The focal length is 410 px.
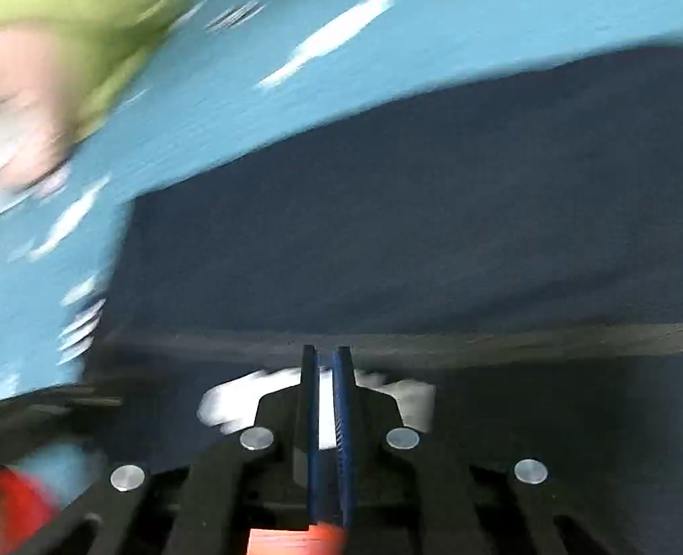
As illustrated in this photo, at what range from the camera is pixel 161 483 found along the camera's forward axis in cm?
6.9

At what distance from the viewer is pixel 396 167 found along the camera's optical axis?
25.9cm

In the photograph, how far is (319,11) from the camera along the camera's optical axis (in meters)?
0.436

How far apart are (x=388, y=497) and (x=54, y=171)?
104.2 centimetres

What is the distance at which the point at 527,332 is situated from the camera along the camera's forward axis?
0.177 metres

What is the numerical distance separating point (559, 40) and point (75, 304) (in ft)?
1.847

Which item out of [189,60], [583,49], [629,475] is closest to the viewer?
[629,475]

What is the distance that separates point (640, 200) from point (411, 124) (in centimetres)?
16.0

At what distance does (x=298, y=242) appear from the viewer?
0.272m

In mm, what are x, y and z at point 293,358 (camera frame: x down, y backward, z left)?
(47, -238, 28)

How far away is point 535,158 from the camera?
208 mm

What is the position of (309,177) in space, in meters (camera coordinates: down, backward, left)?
(-0.073, -0.297, 0.023)

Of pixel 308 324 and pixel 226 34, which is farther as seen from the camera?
pixel 226 34

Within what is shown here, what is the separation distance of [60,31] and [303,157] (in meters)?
0.739

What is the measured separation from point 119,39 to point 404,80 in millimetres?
772

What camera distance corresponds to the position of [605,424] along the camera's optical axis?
0.141m

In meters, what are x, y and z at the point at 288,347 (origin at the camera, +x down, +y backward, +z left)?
(0.042, -0.244, 0.032)

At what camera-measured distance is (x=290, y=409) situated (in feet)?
0.311

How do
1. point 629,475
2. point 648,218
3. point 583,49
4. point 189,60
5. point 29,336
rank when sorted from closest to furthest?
point 629,475
point 648,218
point 583,49
point 29,336
point 189,60

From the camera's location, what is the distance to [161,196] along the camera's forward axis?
415 millimetres

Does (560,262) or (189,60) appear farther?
(189,60)

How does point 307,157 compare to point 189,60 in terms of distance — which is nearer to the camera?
point 307,157

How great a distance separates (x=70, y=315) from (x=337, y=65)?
1.372 feet
